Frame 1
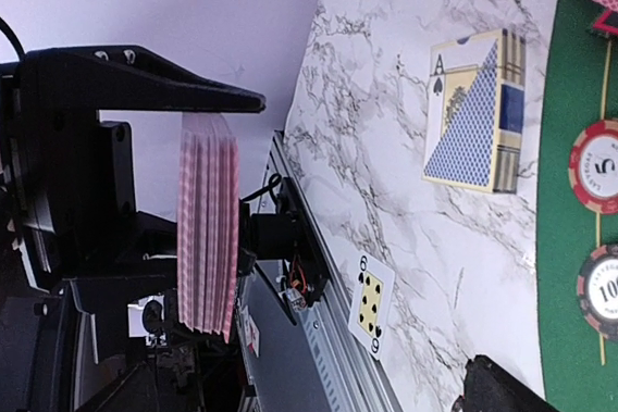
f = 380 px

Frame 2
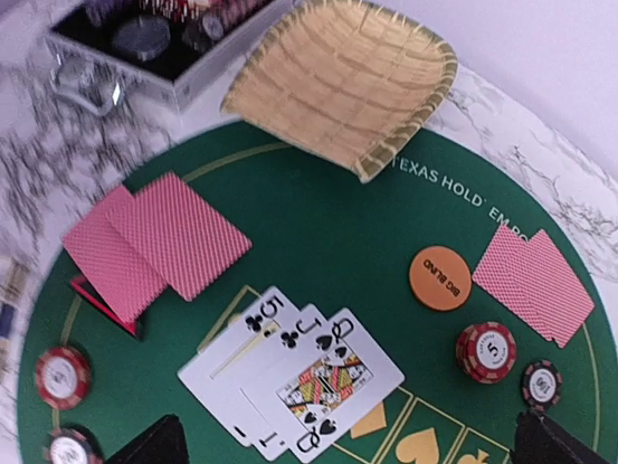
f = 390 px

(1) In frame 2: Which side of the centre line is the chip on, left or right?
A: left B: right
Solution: A: left
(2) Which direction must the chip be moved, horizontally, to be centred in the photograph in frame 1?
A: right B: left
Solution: B: left
